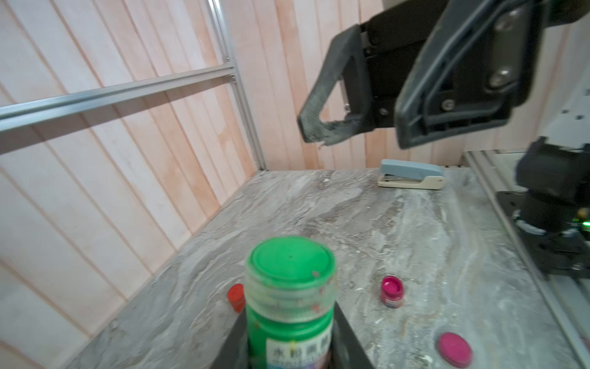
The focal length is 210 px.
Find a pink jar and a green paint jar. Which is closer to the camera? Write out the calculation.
Pink jar: at (392, 287), depth ≈ 31.7 cm
Green paint jar: at (292, 281), depth ≈ 6.0 cm
Compare the depths: 6.0 < 31.7
Closer to the camera: green paint jar
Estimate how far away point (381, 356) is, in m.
0.27
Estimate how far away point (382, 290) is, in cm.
31.7
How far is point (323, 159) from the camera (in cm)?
77.5
